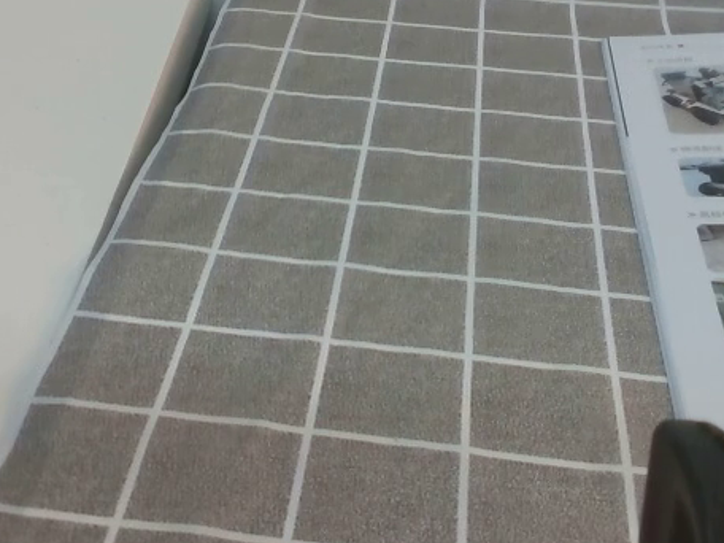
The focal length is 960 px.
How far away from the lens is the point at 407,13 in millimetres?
516

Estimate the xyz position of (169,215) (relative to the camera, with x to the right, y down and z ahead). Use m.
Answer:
(-0.077, -0.022, 0.379)

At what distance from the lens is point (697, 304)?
0.343m

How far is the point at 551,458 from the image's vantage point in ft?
0.963

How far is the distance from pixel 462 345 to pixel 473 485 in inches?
2.27

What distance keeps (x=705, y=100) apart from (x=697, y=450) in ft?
1.239

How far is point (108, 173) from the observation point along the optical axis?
403mm

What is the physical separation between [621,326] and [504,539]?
0.329ft

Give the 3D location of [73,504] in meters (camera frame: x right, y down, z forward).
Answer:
(-0.083, 0.067, 0.277)

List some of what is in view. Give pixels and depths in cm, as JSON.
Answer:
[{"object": "cloth", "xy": [370, 254], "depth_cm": 36.4}]

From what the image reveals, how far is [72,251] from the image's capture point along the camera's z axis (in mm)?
364

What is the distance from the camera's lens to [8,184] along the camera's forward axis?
39.5cm

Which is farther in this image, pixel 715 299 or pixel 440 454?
pixel 715 299

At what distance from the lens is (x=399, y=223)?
14.90 inches

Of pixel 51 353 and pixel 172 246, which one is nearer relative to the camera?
pixel 51 353

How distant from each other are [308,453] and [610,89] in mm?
258

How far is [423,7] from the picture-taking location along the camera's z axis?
0.521 m

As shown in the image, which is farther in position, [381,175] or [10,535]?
[381,175]
